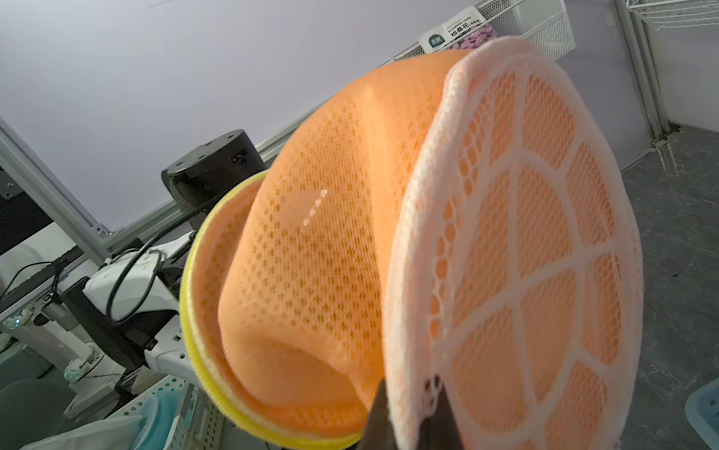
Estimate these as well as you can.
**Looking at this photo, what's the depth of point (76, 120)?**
65.2 centimetres

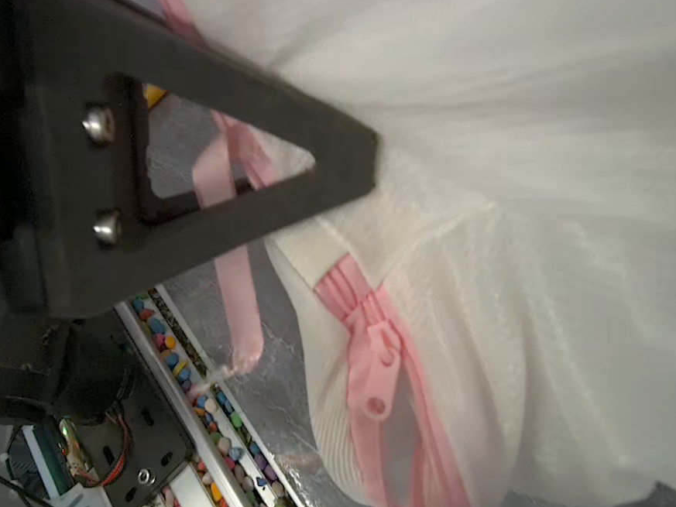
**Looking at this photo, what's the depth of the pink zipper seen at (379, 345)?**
13.4 centimetres

